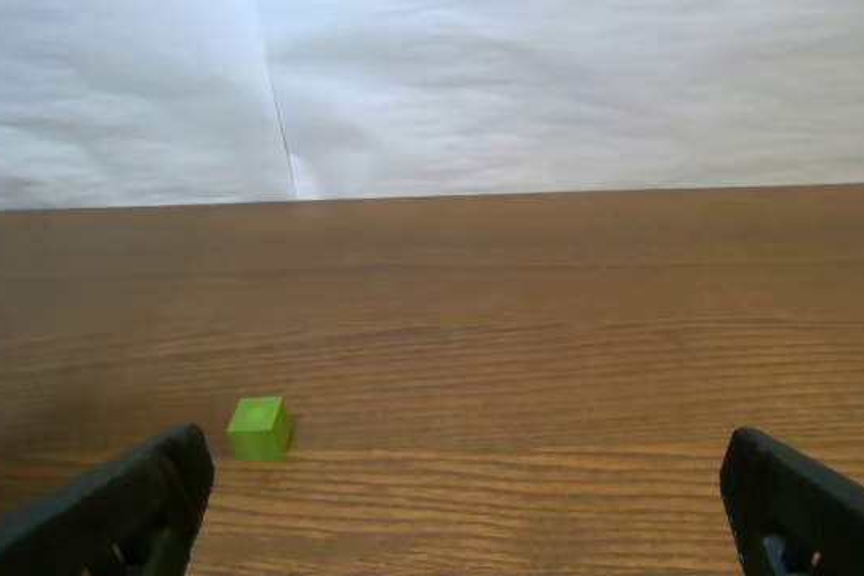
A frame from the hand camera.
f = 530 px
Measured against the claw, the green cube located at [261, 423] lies left.
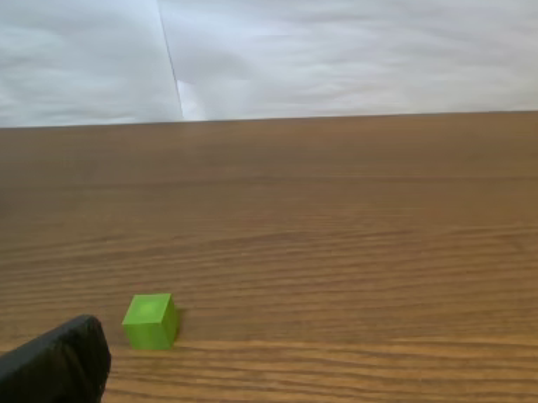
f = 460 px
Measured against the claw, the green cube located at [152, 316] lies left.
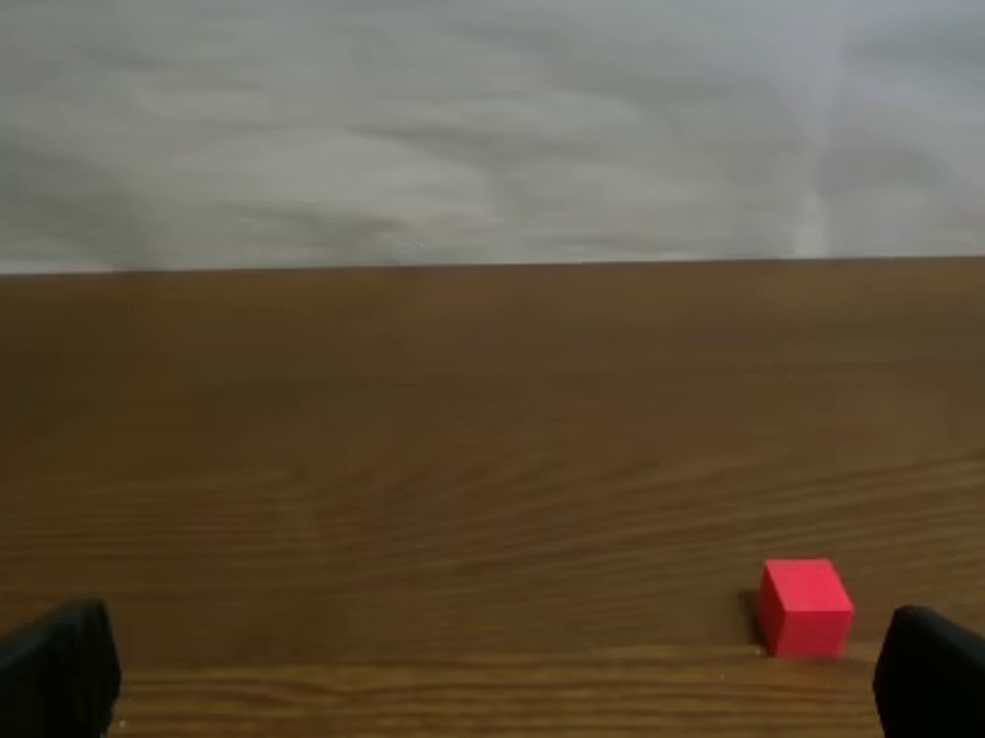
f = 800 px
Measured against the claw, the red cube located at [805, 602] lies right.
